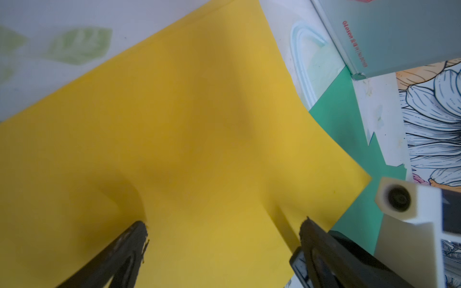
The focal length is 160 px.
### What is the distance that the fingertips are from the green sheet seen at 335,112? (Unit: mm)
211 mm.

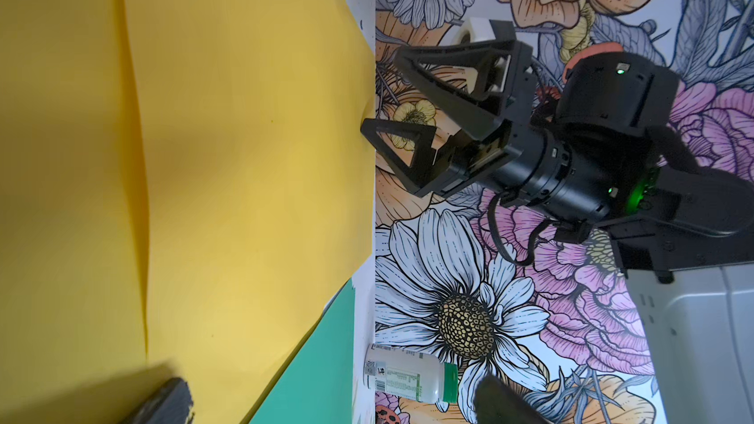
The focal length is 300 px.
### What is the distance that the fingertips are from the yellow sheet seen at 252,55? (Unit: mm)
123 mm.

